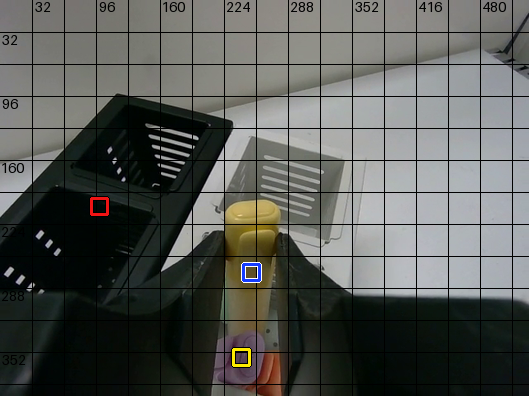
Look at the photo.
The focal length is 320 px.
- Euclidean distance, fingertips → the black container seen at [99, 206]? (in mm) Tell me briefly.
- Distance is 125 mm.
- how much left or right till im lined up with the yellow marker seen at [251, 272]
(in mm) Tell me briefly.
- Just about 1 mm right.
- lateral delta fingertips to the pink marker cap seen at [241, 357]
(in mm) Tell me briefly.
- My estimate is 4 mm left.
